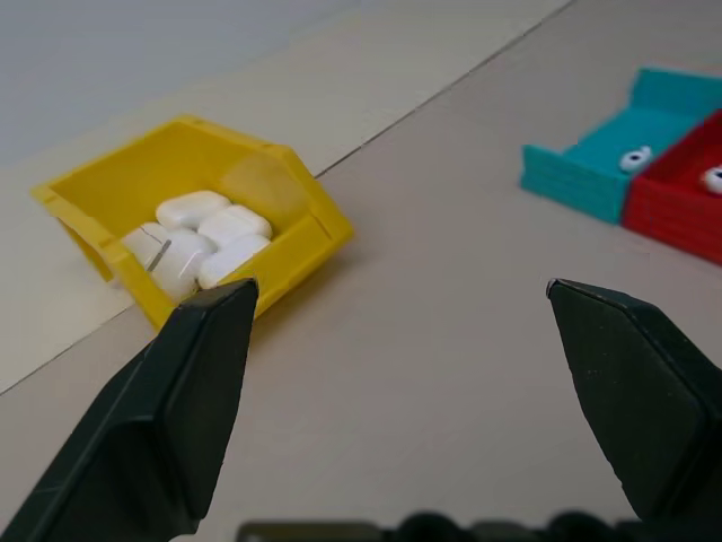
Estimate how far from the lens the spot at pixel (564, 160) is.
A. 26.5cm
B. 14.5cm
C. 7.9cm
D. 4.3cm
A
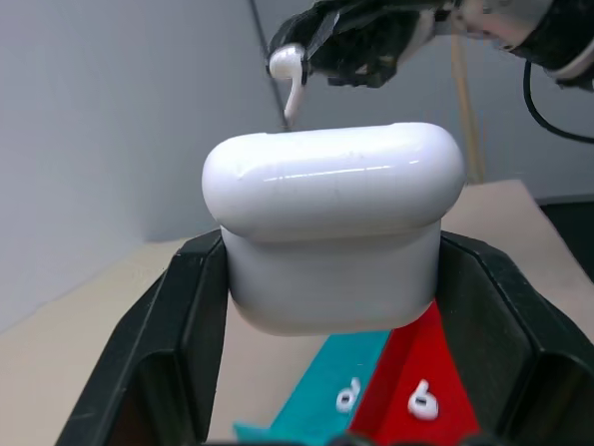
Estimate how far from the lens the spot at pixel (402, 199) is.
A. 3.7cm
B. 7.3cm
B
